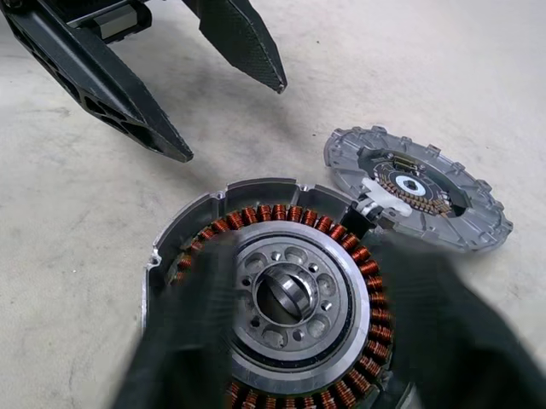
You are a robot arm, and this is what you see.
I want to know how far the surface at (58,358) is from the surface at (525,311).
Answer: 18 centimeters.
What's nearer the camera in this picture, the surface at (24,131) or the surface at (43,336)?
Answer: The surface at (43,336).
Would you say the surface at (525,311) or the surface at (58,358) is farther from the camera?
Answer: The surface at (525,311).
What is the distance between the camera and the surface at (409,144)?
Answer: 18 centimeters.
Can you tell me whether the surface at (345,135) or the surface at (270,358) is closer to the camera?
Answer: The surface at (270,358).
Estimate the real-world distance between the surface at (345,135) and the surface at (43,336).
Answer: 15 centimeters.
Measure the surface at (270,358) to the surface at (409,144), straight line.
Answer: 14 centimeters.
